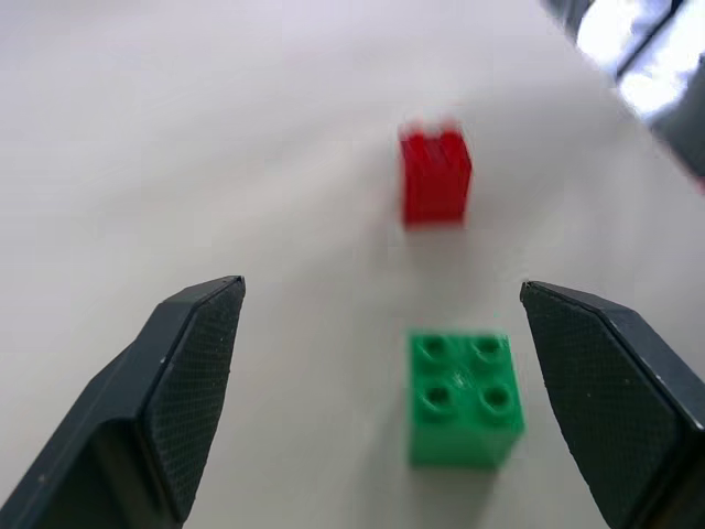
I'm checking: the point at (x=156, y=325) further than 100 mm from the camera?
no
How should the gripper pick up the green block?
Grip it gently by opposite sides.
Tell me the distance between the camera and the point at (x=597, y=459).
72 mm
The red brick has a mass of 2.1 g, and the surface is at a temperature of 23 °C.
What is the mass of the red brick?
The red brick has a mass of 2.1 g.
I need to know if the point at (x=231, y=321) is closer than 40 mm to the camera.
no
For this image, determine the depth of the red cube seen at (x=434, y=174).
203 mm
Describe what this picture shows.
A red toy brick and a green toy brick sit on a pale surface, with two dark gripper fingers reaching in from the bottom corners.
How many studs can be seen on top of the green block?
There are four studs on top of the green block.
